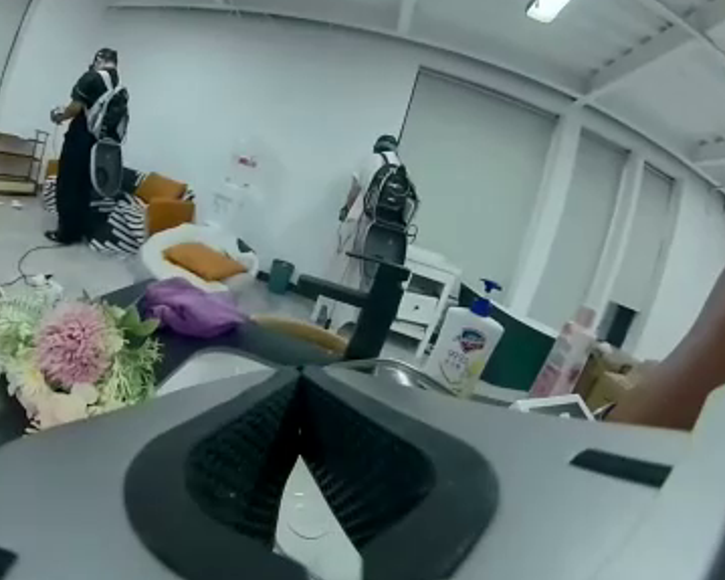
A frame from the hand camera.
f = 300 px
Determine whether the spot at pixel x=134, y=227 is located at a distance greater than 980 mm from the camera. Yes.
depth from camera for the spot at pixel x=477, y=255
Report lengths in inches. 124.6 in.
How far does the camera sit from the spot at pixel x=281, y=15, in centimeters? 216.6 cm.
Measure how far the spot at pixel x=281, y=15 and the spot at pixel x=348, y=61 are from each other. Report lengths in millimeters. 864 mm.
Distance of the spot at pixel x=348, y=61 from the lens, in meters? 2.475 m.
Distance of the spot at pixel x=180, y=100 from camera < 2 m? No.
